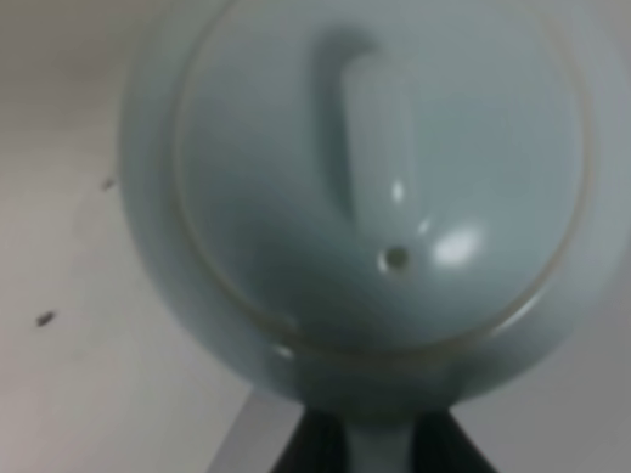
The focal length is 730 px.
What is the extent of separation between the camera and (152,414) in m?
0.46

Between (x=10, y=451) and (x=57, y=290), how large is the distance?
10.8 cm

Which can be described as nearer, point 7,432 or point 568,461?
point 7,432

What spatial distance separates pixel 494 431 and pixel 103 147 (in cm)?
32.2

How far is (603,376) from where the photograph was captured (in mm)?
443

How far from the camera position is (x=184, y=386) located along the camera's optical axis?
463mm

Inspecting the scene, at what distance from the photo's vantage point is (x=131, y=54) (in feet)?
0.81

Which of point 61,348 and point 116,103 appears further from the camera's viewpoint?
point 61,348

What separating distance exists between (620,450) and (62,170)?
1.204 feet

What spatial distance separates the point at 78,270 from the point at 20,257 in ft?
0.11

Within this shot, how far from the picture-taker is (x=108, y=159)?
0.27 m

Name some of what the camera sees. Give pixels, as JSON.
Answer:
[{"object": "blue porcelain teapot", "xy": [378, 169]}]

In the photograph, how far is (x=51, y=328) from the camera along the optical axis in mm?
319

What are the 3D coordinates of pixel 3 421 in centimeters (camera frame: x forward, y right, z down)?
(33.9, -14.0, 8.3)

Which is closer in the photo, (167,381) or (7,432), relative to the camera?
(7,432)

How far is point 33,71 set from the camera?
0.734 feet

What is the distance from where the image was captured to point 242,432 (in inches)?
22.85

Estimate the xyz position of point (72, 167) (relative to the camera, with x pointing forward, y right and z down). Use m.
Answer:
(0.262, -0.085, -0.024)
